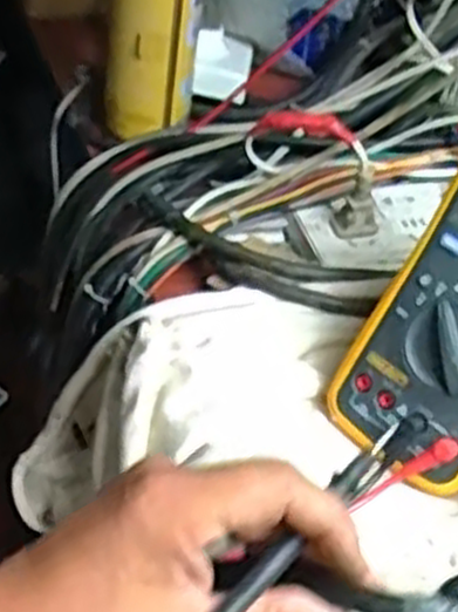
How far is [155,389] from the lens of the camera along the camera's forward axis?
0.500 metres

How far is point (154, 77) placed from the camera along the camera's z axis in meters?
0.635

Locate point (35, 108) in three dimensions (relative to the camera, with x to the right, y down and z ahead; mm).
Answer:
(-196, -201, 930)

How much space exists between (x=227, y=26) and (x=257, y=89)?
0.059 meters

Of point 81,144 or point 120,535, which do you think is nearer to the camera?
point 120,535

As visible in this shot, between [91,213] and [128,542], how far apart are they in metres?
0.362

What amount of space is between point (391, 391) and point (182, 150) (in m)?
0.235

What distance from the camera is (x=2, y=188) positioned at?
0.913 metres

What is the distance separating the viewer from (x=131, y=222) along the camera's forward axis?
611 mm

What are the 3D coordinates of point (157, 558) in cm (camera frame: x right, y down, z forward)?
(-2.4, 8.3, 30.6)

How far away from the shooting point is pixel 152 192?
24.46 inches

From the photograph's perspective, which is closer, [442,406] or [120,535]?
[120,535]

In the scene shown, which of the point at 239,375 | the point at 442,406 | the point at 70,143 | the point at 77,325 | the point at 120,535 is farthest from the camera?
the point at 70,143

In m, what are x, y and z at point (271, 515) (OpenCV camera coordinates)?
(0.014, 0.070, 0.315)

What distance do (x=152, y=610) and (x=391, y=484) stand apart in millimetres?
180

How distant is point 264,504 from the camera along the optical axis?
0.312m

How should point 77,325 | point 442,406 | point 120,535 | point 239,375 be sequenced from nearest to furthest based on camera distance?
1. point 120,535
2. point 442,406
3. point 239,375
4. point 77,325

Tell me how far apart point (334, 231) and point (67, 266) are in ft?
0.619

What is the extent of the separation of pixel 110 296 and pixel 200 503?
301 millimetres

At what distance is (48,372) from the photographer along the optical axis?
2.262 ft

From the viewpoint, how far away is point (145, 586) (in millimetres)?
305

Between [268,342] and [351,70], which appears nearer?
[268,342]

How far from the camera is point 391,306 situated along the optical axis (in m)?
0.461
